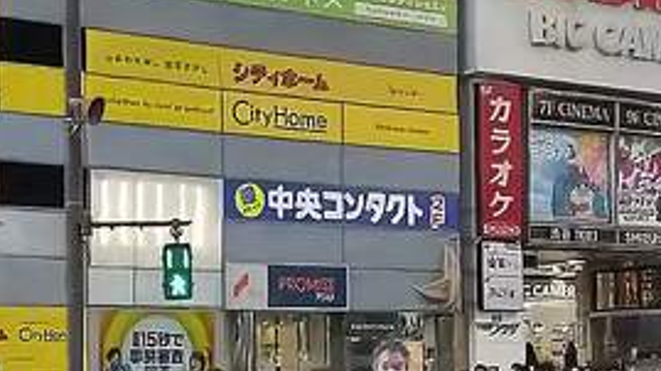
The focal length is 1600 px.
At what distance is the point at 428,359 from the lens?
127 feet

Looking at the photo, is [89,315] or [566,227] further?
[566,227]

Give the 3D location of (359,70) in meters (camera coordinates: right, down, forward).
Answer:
(0.68, -2.68, 37.63)

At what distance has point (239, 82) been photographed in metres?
35.4

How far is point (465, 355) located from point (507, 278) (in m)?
2.12

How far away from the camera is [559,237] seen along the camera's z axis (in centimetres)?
4093

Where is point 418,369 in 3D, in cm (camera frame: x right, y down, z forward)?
(211, 439, 3808)

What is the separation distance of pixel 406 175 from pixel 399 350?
28.5 m

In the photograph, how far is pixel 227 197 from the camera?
34.9 metres

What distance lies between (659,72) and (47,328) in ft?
65.9

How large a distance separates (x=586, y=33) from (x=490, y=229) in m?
6.39

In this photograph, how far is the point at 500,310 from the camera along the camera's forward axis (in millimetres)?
38795

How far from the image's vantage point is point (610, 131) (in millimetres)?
42745

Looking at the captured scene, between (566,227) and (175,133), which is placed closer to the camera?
(175,133)

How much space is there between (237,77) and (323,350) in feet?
22.1

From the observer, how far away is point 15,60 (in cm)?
3179

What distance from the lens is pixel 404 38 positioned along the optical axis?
38.7 m

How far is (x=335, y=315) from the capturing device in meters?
37.1

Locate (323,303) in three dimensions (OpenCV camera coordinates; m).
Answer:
(-0.16, 2.64, 35.88)

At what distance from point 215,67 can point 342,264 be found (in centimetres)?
536
